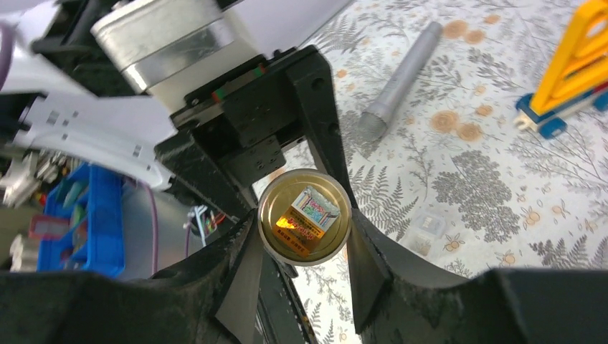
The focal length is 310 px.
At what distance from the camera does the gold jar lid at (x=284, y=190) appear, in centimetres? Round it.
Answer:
roughly 13 centimetres
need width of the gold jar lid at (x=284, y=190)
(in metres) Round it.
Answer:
roughly 0.04 metres
